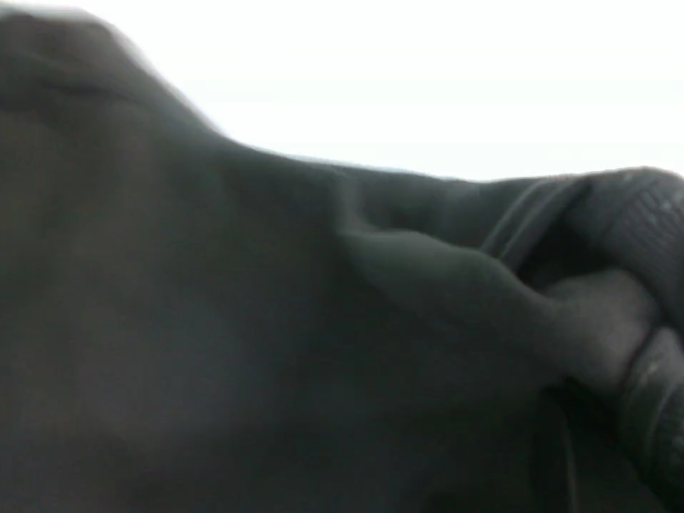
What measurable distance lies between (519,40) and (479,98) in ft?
0.11

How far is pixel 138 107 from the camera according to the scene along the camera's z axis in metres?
0.32

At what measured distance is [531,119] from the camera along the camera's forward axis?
295 millimetres

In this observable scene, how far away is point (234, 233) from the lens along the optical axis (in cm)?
28.4

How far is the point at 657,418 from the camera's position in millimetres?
96

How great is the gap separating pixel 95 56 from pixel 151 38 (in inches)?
1.15

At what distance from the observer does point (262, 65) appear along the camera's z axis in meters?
0.31

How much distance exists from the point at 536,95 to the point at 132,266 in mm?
198

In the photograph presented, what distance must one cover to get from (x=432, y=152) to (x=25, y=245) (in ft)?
0.64

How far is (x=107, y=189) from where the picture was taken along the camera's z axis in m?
0.31

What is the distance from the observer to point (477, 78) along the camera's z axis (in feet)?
0.98

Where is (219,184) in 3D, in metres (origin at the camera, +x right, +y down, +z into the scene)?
(-0.055, -0.032, 0.295)

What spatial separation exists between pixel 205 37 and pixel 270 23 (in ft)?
0.11

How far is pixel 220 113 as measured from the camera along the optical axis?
0.31 metres

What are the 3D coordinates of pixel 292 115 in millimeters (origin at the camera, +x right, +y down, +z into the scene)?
(-23, -67, 309)

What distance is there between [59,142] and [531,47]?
0.23 metres

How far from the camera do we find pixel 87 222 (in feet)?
1.00

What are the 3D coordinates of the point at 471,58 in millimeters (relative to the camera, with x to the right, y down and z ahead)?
(60, -92, 301)
